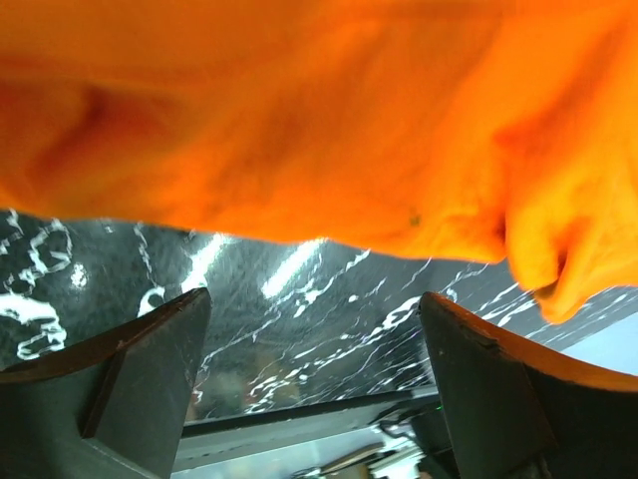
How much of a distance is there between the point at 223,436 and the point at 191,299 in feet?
1.054

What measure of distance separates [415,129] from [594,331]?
706 millimetres

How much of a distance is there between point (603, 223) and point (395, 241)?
0.302ft

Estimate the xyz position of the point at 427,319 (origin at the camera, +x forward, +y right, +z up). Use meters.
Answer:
(0.139, 0.038, -0.027)

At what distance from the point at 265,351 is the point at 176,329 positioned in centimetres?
14.9

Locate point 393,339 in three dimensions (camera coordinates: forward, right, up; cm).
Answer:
(32.1, 6.0, -8.0)

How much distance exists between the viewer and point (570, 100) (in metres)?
0.111

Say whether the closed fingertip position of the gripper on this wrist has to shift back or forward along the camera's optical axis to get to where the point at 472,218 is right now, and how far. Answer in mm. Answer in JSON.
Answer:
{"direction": "forward", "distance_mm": 25}

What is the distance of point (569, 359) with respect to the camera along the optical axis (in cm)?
8.3

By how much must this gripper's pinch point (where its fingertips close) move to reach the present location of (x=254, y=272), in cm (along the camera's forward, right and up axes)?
(2.7, -2.8, 0.6)

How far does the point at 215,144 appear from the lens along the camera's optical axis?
95 mm

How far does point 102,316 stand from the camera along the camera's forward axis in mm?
165

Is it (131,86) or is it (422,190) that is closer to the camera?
(131,86)

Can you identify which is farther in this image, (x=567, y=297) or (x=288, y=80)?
(x=567, y=297)

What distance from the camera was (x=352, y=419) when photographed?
527 mm

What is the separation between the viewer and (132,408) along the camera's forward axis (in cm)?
8.6

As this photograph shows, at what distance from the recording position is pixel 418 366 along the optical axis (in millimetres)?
429

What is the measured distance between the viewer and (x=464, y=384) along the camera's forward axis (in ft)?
0.338

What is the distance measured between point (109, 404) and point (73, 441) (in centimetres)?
1.0

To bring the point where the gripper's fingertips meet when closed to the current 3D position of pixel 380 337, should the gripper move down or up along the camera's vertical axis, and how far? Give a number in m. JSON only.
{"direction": "down", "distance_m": 0.055}

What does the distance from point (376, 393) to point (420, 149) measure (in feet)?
1.370

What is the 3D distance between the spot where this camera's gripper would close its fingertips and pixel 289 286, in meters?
0.049

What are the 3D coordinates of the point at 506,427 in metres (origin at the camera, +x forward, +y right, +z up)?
(0.080, 0.039, -0.038)

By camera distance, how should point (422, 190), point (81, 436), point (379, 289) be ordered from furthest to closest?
point (379, 289) → point (422, 190) → point (81, 436)

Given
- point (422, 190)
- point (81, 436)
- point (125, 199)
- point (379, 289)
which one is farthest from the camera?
point (379, 289)

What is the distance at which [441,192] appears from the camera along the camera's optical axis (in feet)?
0.439

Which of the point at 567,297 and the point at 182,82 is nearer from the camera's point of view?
the point at 182,82
